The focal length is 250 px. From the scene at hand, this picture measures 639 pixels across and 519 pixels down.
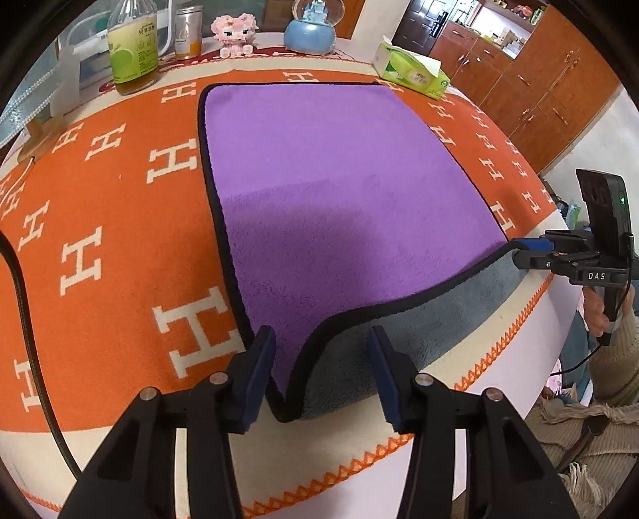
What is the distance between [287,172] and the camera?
0.184 m

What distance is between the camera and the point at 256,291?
0.142 m

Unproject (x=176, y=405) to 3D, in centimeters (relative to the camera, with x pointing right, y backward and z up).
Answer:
(-5.0, -6.7, -4.8)

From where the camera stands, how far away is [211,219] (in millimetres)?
157

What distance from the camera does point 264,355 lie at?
98mm

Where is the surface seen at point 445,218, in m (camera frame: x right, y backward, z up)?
(0.121, -0.209, 0.050)

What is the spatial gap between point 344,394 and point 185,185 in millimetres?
183

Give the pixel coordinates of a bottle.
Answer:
[132,48]

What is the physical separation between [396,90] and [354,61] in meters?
0.137

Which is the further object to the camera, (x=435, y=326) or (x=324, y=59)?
(x=324, y=59)

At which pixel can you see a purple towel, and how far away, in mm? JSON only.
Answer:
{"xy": [319, 179], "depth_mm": 188}

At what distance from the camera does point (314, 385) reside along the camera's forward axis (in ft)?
0.369

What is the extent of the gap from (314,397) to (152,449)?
0.272 ft

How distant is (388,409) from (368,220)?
140mm

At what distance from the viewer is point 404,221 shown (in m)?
0.193

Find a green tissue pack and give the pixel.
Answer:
(411,67)

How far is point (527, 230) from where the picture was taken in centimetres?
26.7

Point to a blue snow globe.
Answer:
[312, 31]

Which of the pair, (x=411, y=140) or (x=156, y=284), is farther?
(x=411, y=140)

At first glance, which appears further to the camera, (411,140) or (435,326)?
(411,140)

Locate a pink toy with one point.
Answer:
(236, 34)

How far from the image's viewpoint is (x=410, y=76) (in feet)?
1.071
